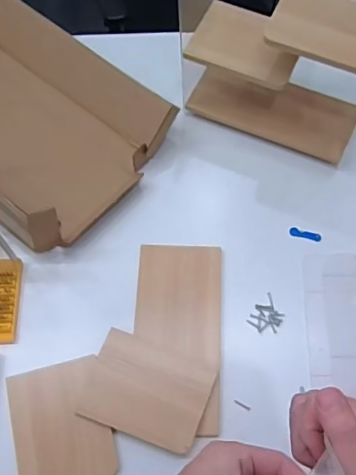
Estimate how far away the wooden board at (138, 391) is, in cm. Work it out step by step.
Opposite edges: (90, 367), (204, 414)
Real size: about 21.0 cm
Size in the image = sqrt((204 - 90)^2 + (414 - 367)^2) = 123 px
Focal length: about 460 px
Distance = focal length * real size / size in the image = 460 * 21.0 / 123 = 78.5 cm
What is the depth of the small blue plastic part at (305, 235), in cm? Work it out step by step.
Opposite edges: (288, 231), (321, 238)
Real size: about 6.7 cm
Size in the image = sqrt((321 - 288)^2 + (238 - 231)^2) = 34 px
Distance = focal length * real size / size in the image = 460 * 6.7 / 34 = 90.6 cm
